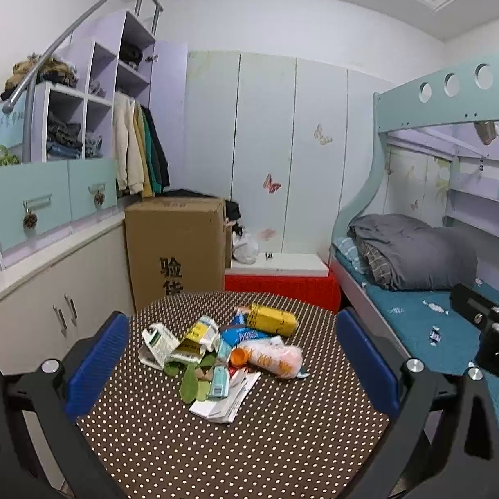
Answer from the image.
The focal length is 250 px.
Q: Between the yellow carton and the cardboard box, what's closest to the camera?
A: the yellow carton
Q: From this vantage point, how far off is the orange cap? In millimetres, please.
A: 389 millimeters
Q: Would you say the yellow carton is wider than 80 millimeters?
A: no
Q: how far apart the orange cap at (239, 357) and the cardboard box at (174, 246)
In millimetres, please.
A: 788 millimeters
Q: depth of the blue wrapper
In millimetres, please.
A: 444 millimeters
